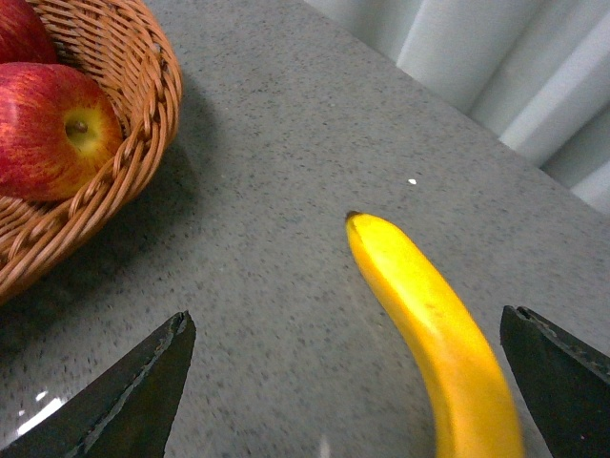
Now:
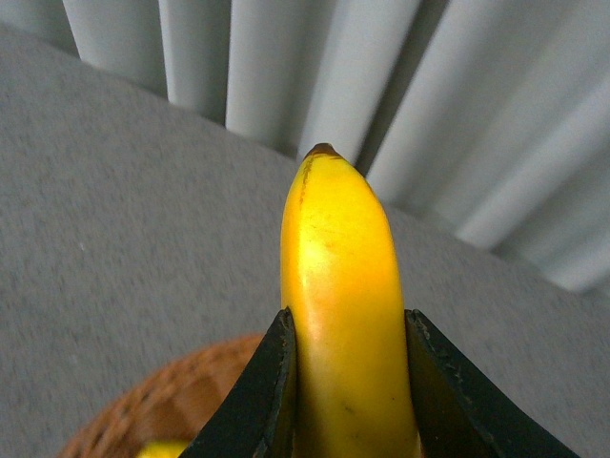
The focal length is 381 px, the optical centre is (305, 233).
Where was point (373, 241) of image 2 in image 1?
moved
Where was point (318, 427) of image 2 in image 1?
moved
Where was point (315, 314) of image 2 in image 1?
moved
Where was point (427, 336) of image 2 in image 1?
on the gripper
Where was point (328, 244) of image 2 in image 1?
moved
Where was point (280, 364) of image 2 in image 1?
on the gripper
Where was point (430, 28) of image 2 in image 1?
out of view
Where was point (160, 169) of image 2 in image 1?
[494, 232]
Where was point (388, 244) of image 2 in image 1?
moved
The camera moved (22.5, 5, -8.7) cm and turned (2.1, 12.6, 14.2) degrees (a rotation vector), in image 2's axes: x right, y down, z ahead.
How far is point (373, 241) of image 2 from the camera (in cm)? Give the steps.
Same point in image 1: it moved, so can't triangulate
Estimated depth ≈ 9.8 cm
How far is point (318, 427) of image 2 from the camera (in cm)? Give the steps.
Same point in image 1: it moved, so can't triangulate
Estimated depth ≈ 8.0 cm
